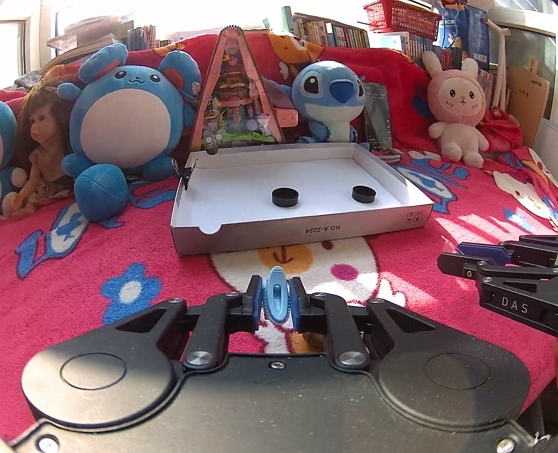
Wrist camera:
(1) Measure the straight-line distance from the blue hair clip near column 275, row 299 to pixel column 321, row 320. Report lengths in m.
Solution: Approx. 0.040 m
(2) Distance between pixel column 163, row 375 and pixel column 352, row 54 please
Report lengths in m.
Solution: Approx. 0.650 m
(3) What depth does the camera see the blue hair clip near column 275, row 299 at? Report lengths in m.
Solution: Approx. 0.133 m
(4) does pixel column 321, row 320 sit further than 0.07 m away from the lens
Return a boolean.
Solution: True
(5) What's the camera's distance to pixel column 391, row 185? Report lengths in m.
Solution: Approx. 0.364 m
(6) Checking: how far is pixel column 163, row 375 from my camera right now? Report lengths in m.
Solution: Approx. 0.049 m
